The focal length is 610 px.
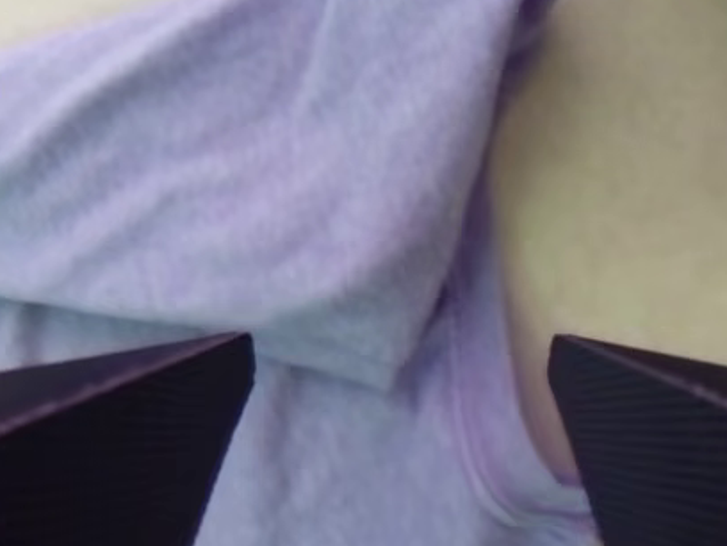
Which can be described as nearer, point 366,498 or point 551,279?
point 551,279

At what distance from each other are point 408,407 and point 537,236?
6.1cm

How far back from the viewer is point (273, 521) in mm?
193

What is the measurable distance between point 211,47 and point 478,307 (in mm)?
101

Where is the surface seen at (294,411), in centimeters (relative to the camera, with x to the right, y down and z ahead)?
(-2.1, 4.2, 18.3)

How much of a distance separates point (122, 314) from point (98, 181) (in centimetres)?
4.0

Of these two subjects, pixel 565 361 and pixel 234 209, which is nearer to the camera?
pixel 565 361

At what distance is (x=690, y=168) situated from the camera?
0.486 ft

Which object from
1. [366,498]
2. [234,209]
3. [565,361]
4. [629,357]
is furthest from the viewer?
[366,498]

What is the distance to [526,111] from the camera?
15.6cm

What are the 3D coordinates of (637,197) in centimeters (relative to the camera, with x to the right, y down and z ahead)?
(7.4, -1.9, 15.3)

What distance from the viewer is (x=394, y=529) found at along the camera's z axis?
18.3 centimetres

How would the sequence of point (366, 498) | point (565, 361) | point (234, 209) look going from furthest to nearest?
point (366, 498) > point (234, 209) > point (565, 361)

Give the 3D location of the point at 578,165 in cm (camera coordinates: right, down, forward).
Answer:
(5.8, -2.8, 15.5)

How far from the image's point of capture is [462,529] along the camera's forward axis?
17.8 cm

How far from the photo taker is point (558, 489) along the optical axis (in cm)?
16.6

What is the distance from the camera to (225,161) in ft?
0.52

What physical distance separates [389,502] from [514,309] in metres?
0.07

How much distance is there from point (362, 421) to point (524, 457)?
0.05m

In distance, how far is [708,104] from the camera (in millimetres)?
144

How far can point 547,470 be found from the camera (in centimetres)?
16.7

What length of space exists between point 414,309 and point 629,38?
94 millimetres

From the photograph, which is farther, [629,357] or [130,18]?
[130,18]
